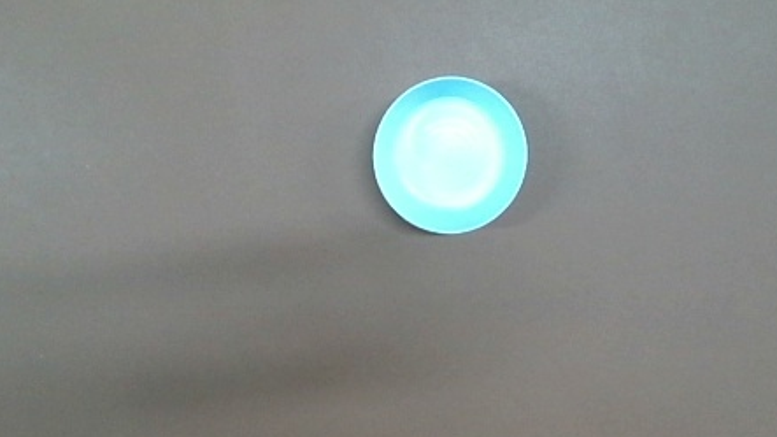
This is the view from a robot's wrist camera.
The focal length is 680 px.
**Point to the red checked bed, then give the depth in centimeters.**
Not in view

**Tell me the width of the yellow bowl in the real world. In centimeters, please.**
Not visible

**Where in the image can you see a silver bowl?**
Not visible

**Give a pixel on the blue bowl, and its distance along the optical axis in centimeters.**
(449,155), 56.4 cm

